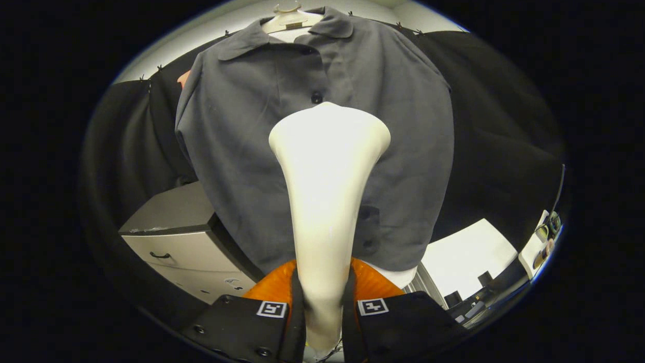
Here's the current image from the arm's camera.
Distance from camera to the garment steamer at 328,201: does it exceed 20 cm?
No.

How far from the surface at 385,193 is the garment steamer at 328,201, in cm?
~18.0 cm.

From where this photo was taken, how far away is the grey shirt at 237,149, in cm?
~22.5 cm.

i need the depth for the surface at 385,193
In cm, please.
~25.0 cm.

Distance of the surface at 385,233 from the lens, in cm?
~27.3 cm.

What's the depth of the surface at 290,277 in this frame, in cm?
~9.5 cm.

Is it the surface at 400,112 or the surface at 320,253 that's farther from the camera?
The surface at 400,112.

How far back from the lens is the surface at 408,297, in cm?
~5.7 cm.

